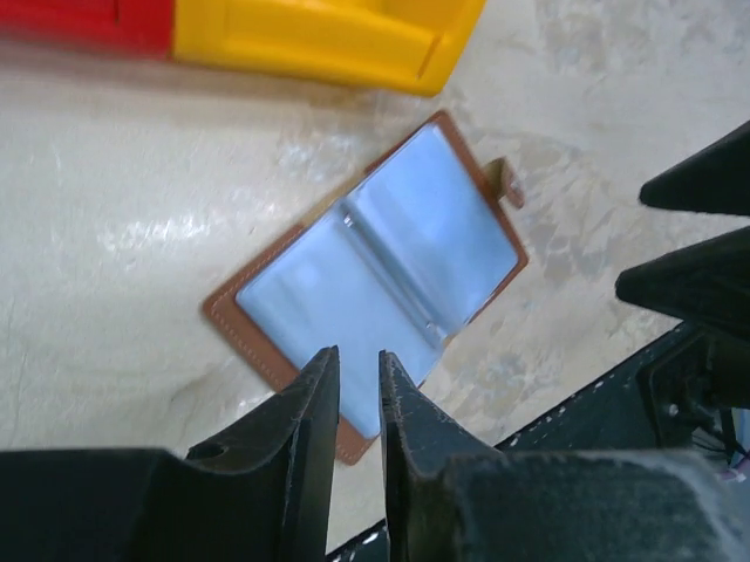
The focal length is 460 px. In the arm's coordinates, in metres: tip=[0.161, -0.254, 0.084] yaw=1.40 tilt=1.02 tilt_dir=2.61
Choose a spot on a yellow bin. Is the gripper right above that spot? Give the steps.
Yellow bin: at (402, 46)
Going straight down, the gripper lands at: (295, 350)
Gap right in the picture ≈ 0.032 m
Gap up in the picture ≈ 0.129 m
Picture right, in the arm's axes = (cos(yaw), sin(yaw)) = (cos(1.40), sin(1.40)) = (0.170, 0.985)
Picture up, in the arm's axes = (-sin(yaw), cos(yaw)) = (-0.985, 0.170)
Move = gap right · picture right + gap up · picture up = 0.032 · (0.170, 0.985) + 0.129 · (-0.985, 0.170) = (-0.122, 0.053) m
Goal = tip + move = (0.161, -0.254) + (-0.122, 0.053) = (0.039, -0.201) m
Distance to move = √((-0.122)² + 0.053²) = 0.133 m
Lined up (within 0.02 m)? 0.133 ≥ 0.02, so no
